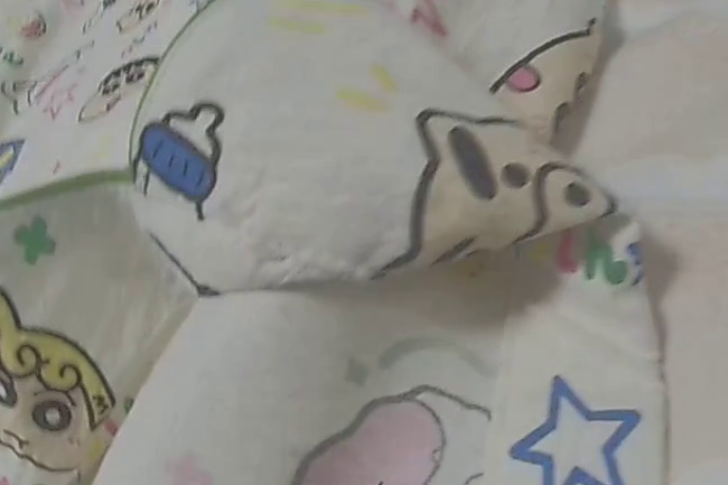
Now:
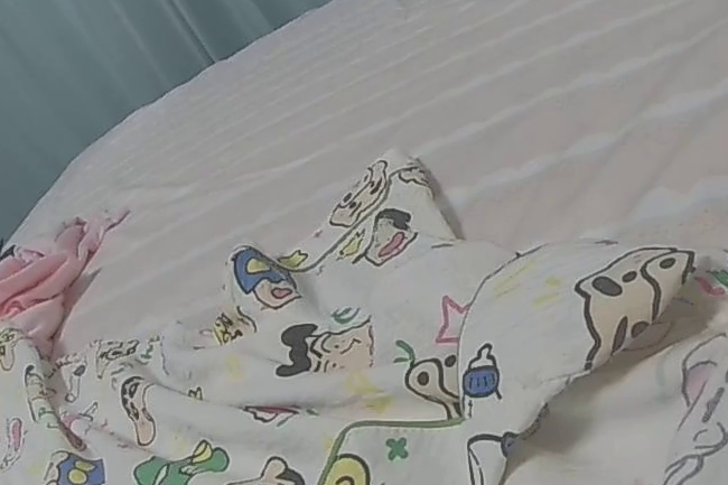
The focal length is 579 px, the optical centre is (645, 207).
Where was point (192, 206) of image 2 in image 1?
out of view
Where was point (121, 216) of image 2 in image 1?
out of view
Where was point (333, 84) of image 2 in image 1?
out of view
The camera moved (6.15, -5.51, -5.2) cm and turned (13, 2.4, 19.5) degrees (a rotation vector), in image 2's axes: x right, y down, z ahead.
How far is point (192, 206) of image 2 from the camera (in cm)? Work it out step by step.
Match in image 1: out of view, so can't triangulate
Depth ≈ 47.2 cm
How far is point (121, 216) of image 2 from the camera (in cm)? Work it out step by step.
Match in image 1: out of view, so can't triangulate
Depth ≈ 55.2 cm
